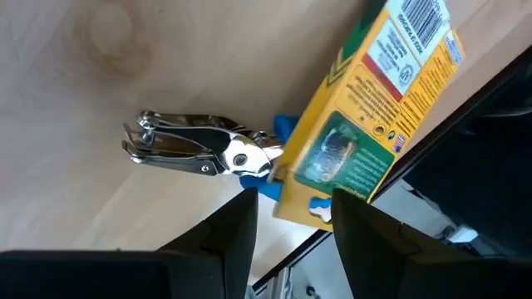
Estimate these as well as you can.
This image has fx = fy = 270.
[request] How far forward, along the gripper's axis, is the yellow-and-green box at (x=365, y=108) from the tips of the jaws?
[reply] Still 4 cm.
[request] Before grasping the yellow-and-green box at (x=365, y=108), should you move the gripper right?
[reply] Yep
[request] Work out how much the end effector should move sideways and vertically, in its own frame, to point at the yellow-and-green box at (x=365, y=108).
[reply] Move the gripper 4 cm right and 3 cm up.
